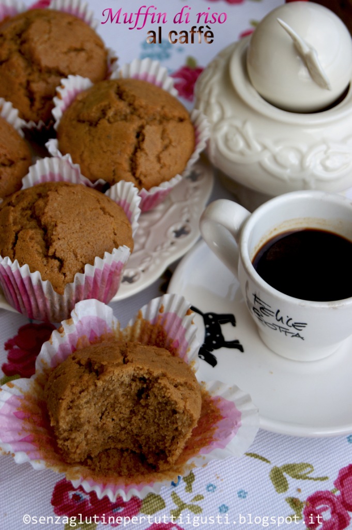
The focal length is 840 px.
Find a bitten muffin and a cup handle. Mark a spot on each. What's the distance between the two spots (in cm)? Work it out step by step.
Bitten muffin: at (123, 403), depth ~ 33.4 cm
Cup handle: at (224, 230), depth ~ 36.6 cm
Difference across the image ~ 8.2 cm
Depth difference = 36.6 - 33.4 = 3.2 cm
Straight-line distance = sqrt(difference across the image**2 + depth difference**2) = sqrt(8.2**2 + 3.2**2) = 8.8 cm
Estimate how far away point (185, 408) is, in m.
0.324
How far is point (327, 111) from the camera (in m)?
0.393
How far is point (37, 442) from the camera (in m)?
0.332
